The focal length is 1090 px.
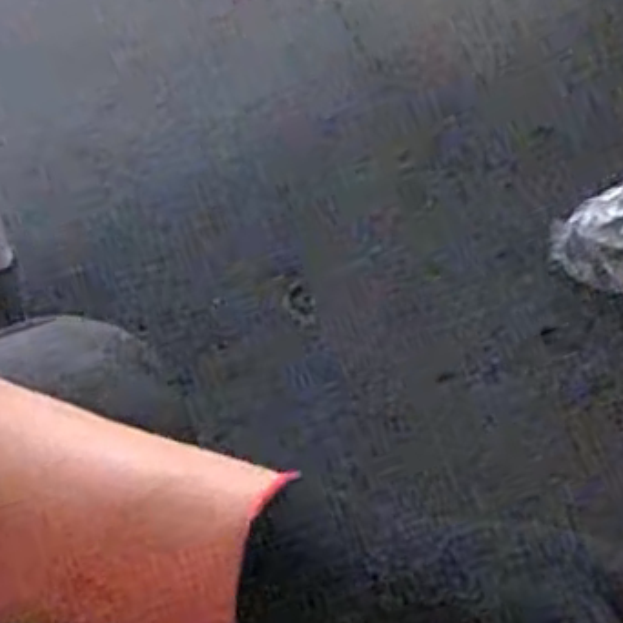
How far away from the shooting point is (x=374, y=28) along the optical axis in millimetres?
1276

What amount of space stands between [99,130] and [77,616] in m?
0.93

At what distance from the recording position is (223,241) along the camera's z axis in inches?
47.90

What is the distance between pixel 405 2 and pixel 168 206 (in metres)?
0.39

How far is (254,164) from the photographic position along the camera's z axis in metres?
1.20

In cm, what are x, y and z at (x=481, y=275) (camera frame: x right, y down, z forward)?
(16.5, -3.5, 106.7)

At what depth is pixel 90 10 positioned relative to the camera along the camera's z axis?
139.1 cm

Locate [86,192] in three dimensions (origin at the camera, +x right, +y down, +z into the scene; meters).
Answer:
(-0.250, -0.133, 1.198)

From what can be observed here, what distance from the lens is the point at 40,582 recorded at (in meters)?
0.35

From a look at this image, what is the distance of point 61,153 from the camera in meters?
1.22

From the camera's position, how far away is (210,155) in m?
1.20

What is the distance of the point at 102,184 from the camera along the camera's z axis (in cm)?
120.2

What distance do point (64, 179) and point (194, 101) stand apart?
6.84 inches

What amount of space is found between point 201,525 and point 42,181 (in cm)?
93.1

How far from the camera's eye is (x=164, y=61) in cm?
127.2

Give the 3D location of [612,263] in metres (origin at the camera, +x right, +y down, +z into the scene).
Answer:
(0.290, -0.047, 1.066)

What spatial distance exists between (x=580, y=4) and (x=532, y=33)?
6.5cm
